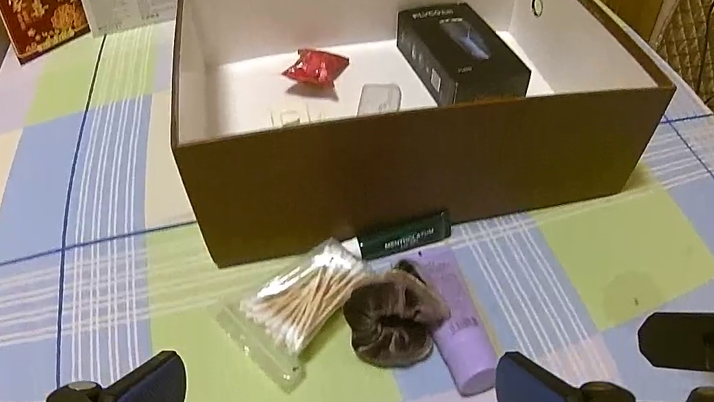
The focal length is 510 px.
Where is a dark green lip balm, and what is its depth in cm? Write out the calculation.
Pixel: (405, 234)
Edge pixels: (358, 247), (452, 224)
Size in pixels = √((452 − 358)² + (247 − 224)²) = 97 px
Actual size ≈ 6.9 cm
Depth = focal length × actual size ÷ size in pixels = 510 × 6.9 ÷ 97 = 36.3 cm
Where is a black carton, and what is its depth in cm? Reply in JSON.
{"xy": [462, 55], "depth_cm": 42.1}
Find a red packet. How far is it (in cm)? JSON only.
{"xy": [316, 66], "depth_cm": 43.8}
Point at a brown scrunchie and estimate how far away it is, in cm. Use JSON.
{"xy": [393, 326], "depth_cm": 29.6}
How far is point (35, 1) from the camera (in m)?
0.460
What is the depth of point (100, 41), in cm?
52.9
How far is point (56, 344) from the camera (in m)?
0.311
